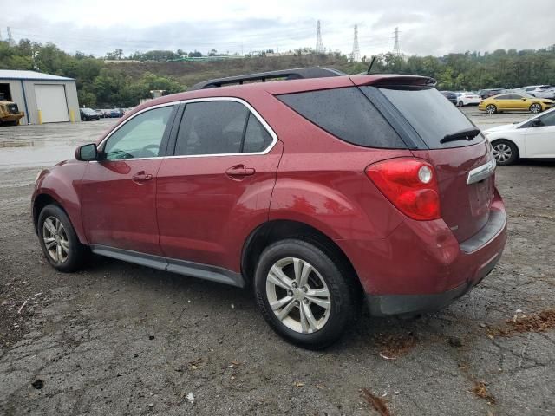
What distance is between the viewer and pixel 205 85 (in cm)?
395

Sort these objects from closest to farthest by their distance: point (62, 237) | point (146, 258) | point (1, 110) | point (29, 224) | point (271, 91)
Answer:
point (271, 91) → point (146, 258) → point (62, 237) → point (29, 224) → point (1, 110)

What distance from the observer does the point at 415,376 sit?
277cm

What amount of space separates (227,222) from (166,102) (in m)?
1.32

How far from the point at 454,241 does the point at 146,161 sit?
2.45m

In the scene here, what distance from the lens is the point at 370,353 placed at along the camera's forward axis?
10.00 ft

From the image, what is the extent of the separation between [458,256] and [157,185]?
226cm

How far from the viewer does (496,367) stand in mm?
2811

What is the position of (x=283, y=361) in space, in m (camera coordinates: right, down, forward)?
(0.04, 0.97, 2.99)

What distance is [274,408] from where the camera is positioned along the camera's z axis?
255 centimetres

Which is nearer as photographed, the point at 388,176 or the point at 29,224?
the point at 388,176

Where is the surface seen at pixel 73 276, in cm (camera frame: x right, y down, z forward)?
(-203, 68, 469)

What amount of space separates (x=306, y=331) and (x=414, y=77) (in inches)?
72.3

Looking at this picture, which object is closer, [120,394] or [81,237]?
[120,394]

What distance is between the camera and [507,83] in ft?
225

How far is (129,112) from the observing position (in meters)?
4.23

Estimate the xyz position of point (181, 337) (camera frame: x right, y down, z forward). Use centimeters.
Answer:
(-68, 92, 336)

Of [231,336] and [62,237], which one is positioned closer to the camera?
[231,336]

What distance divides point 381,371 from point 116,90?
84041 mm

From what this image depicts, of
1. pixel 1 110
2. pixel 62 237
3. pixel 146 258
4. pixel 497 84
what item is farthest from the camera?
pixel 497 84

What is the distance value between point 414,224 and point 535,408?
1.12 meters

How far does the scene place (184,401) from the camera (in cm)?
263

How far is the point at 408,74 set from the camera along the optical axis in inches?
126
